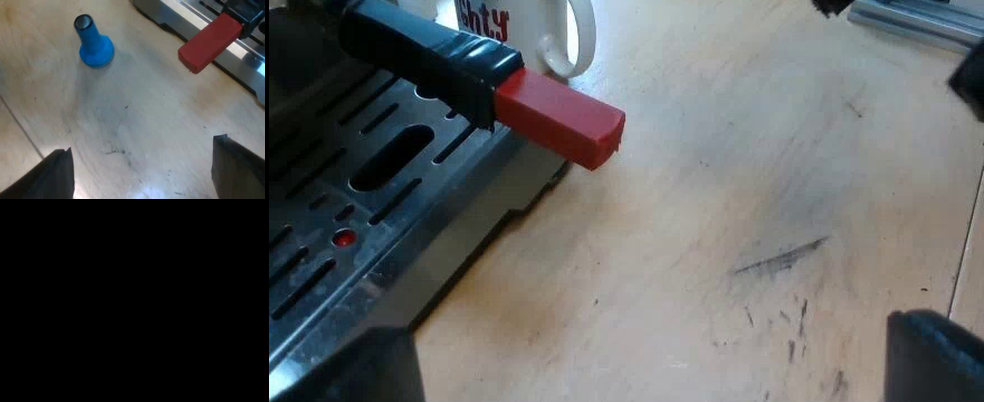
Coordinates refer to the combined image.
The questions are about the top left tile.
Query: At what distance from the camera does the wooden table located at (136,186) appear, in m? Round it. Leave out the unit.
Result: 0.30
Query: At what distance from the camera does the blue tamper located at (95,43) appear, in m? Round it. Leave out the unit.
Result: 0.34
